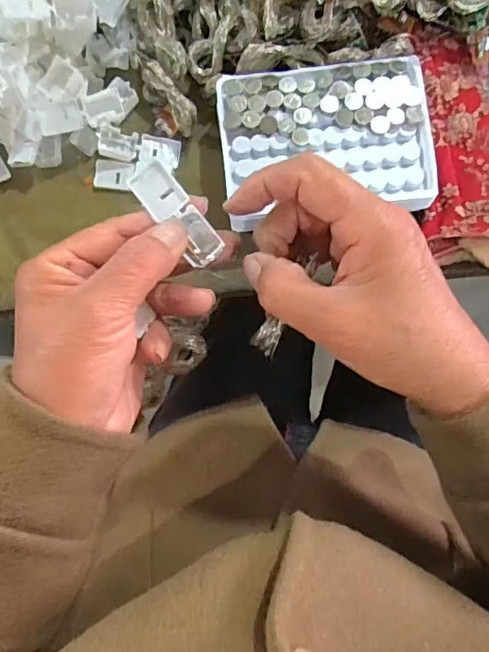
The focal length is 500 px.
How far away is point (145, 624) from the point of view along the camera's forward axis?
17.6 centimetres

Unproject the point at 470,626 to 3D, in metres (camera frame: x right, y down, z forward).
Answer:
(0.094, 0.125, 0.208)

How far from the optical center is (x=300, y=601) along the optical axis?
0.18 m

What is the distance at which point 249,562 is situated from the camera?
202 mm

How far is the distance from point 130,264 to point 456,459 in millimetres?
177

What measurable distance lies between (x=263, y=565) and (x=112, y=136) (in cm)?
28.0

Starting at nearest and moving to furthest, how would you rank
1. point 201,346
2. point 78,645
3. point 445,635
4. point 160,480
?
1. point 78,645
2. point 445,635
3. point 201,346
4. point 160,480

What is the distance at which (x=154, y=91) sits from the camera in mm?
339

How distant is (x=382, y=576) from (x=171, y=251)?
169mm

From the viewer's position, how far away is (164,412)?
1.648ft

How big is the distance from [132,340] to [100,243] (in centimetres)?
4.9

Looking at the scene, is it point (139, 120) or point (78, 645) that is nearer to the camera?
point (78, 645)

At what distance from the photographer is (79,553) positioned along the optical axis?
230mm

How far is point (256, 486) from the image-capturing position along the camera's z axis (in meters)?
0.34

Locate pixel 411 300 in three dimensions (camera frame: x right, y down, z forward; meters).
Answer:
(0.070, -0.011, 0.209)

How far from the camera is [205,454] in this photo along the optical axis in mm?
409

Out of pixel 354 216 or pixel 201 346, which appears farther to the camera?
pixel 201 346

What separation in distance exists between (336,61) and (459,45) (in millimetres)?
84

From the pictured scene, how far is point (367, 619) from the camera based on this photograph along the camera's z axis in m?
0.19

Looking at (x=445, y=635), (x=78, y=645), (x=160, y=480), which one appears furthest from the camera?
(x=160, y=480)

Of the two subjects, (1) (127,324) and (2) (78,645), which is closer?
(2) (78,645)

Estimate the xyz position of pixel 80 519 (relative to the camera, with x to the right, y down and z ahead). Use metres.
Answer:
(-0.075, 0.088, 0.228)
